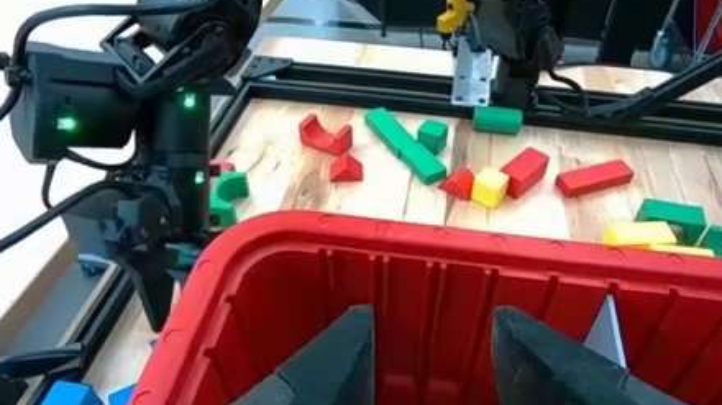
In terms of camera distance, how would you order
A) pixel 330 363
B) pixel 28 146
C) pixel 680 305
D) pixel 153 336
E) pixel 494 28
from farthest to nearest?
1. pixel 494 28
2. pixel 153 336
3. pixel 28 146
4. pixel 680 305
5. pixel 330 363

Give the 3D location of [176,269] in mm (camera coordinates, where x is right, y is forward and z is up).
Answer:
(-139, 405, -51)

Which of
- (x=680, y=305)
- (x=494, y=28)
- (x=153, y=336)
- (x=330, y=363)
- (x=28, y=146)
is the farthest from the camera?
(x=494, y=28)

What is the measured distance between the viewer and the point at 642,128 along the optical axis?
0.683m

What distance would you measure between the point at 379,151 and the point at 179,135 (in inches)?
12.67

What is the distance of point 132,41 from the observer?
0.382 m

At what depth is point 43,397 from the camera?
1.418ft

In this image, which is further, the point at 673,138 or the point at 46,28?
the point at 46,28

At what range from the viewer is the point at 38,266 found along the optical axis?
49.4cm

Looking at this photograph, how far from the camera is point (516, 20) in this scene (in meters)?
0.604

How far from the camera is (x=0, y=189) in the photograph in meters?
0.573

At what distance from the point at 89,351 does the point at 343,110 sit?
435mm

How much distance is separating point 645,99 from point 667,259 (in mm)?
463

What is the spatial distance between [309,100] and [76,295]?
15.44 inches

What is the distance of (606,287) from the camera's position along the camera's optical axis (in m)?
0.278

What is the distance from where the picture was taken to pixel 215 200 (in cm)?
59.0

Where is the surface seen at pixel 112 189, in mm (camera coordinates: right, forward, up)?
(-173, 378, 9)

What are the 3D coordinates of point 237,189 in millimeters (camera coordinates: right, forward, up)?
(-138, 604, 14)

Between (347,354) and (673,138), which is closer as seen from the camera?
(347,354)

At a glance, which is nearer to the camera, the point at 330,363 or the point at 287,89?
the point at 330,363

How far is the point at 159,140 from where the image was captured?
39.1 centimetres

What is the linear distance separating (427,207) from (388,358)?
266 mm

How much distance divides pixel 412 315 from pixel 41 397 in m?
0.324
